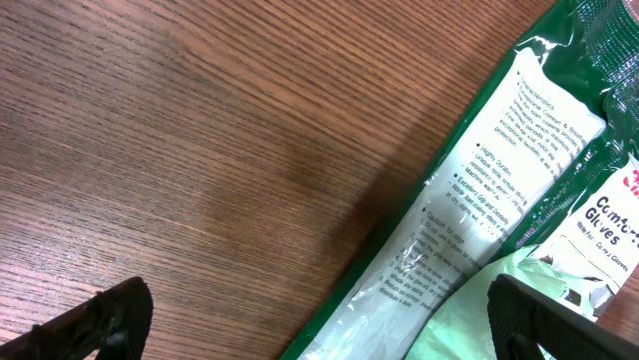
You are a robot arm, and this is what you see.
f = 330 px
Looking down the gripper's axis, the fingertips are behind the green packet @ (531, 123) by 2.8 inches.
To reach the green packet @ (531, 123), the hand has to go right.
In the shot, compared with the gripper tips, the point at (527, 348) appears lower.
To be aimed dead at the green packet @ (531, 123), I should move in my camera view up.
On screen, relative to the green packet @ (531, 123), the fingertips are lower.
